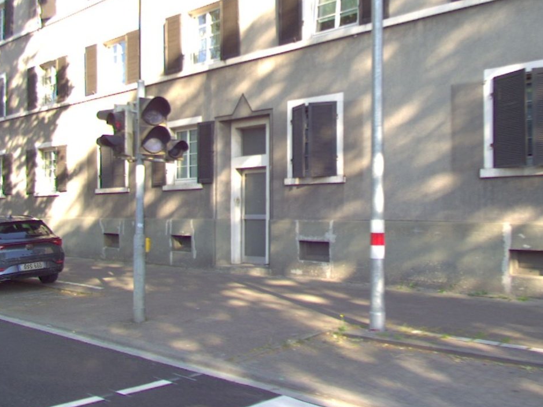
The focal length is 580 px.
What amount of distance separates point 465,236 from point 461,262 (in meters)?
0.42

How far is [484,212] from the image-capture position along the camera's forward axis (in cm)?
931

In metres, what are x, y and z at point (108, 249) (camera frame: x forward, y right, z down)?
(16.77, -4.71, 1.30)

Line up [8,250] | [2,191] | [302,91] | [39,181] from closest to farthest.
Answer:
1. [8,250]
2. [302,91]
3. [39,181]
4. [2,191]

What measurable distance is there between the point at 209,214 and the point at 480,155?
22.0ft

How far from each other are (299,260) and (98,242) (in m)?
7.58

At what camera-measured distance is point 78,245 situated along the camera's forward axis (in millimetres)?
17734

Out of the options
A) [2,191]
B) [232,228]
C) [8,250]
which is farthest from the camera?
[2,191]

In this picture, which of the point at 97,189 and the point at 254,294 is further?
the point at 97,189

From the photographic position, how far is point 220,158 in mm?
13654

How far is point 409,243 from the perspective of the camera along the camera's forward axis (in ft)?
33.4

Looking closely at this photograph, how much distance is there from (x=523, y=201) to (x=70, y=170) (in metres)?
13.9

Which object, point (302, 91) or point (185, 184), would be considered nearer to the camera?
point (302, 91)

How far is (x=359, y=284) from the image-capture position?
1081 centimetres

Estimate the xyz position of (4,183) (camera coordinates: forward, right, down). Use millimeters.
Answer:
(21179, -9690, -699)

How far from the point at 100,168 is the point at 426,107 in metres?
10.3

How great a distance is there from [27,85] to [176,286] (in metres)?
12.0

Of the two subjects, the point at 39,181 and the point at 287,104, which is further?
the point at 39,181

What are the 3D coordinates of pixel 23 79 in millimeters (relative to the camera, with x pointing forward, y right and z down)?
(20391, -8689, -4233)

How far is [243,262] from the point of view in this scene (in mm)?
13681

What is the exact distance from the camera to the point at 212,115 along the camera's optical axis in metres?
13.7

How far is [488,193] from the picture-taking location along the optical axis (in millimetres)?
9276

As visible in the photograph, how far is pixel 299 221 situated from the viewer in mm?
11904
